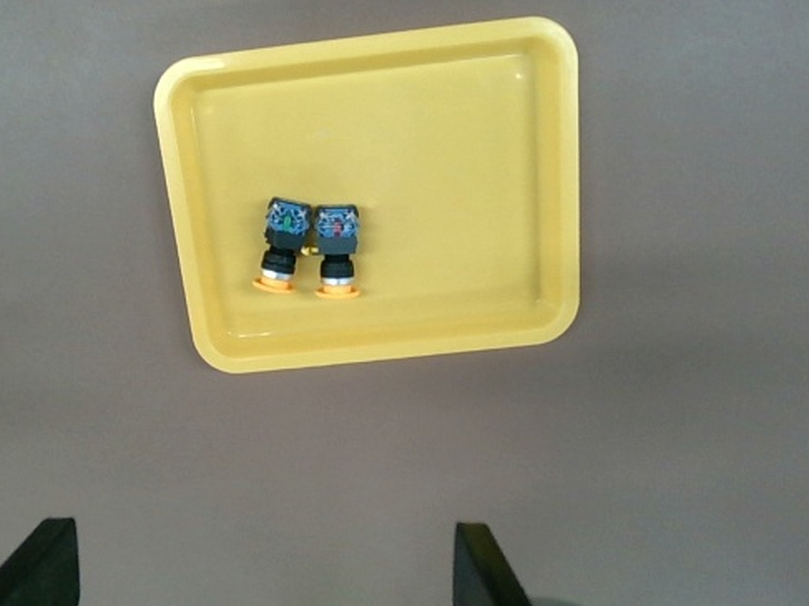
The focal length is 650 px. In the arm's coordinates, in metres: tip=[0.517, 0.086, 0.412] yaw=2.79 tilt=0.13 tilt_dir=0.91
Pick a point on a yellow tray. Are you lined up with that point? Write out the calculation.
Yellow tray: at (442, 128)
Spot straight below the gripper: (318, 259)
Error right in the image ≈ 0.105 m
Error up in the image ≈ 0.111 m
Image right, in the arm's axes = (cos(yaw), sin(yaw)) = (cos(2.79), sin(2.79)) = (-0.939, 0.344)
Image up, in the arm's axes = (-sin(yaw), cos(yaw)) = (-0.344, -0.939)
Move = error right · image right + error up · image up = 0.105 · (-0.939, 0.344) + 0.111 · (-0.344, -0.939) = (-0.137, -0.068) m
Target = tip + move = (0.517, 0.086) + (-0.137, -0.068) = (0.380, 0.018) m
Distance to move = √((-0.137)² + (-0.068)²) = 0.153 m
Lined up (within 0.02 m)? 0.153 ≥ 0.02, so no
